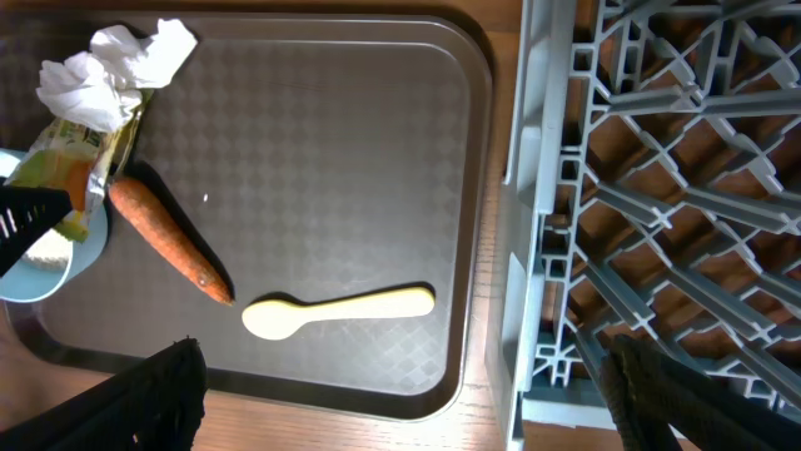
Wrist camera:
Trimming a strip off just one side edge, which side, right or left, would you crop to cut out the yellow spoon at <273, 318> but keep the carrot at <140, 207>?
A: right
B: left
A
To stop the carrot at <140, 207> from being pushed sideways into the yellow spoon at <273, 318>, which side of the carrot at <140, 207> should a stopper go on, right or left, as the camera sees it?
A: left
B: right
B
